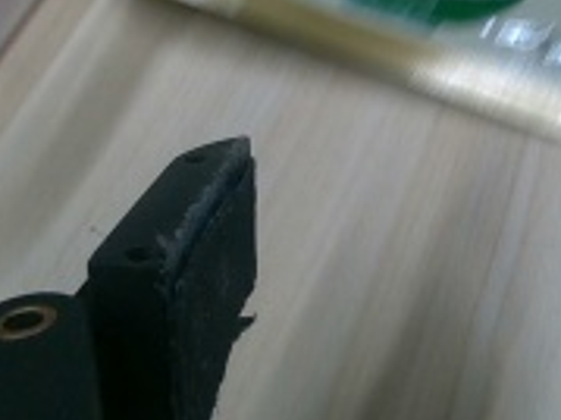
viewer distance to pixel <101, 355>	7.4 cm
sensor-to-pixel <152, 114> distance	15.2 cm
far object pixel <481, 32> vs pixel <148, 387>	Pixel <481, 32>
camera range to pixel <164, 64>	15.6 cm
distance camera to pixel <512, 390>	13.1 cm
